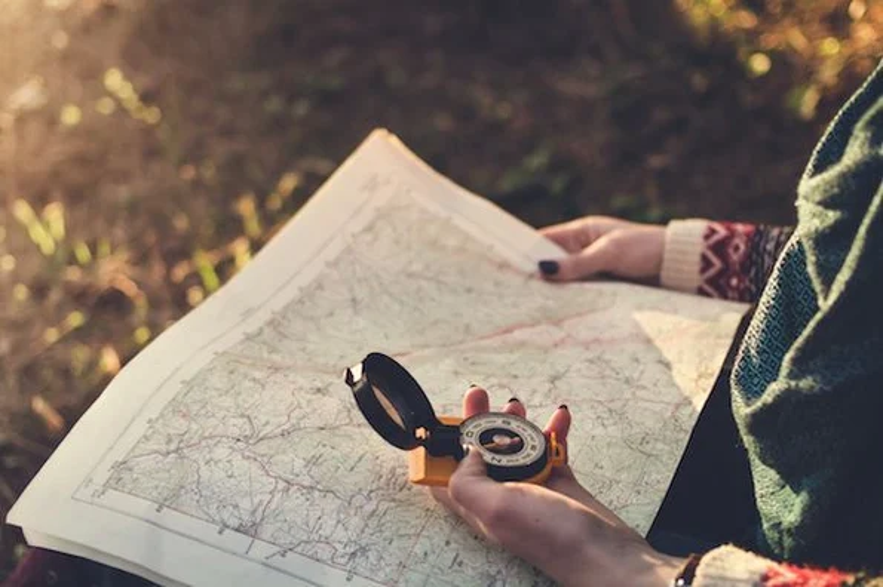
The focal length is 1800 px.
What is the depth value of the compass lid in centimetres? In camera coordinates, the compass lid has a depth of 118.0 centimetres.
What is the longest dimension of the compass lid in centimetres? The object referred to as the compass lid is roughly 6.7 centimetres long.
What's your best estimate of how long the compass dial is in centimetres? The estimate for the length of the compass dial is 5.9 centimetres.
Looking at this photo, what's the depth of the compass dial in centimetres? The estimated depth of the compass dial from the camera is 117.2 centimetres.
